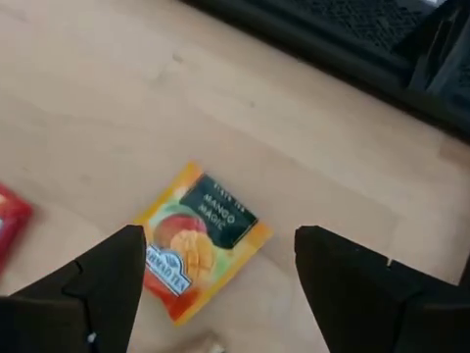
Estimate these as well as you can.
to avoid bumping into the dark green label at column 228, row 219, should the gripper go left or right?
A: left
B: right
Answer: A
Will moving the gripper forward by 4 cm undershoot the dark green label at the fingertips?
A: Yes
B: No
Answer: A
